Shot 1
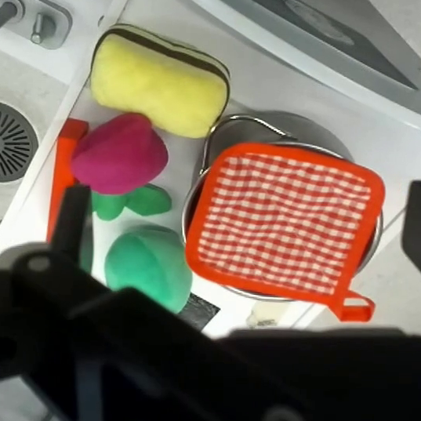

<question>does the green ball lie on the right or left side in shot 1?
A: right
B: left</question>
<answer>B</answer>
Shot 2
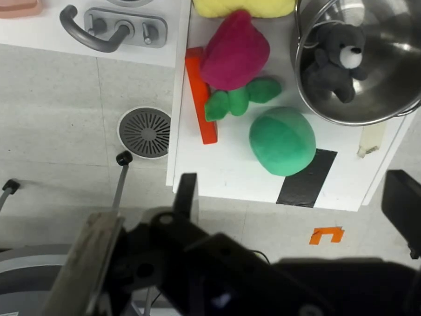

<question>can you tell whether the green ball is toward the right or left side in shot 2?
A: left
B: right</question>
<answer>B</answer>
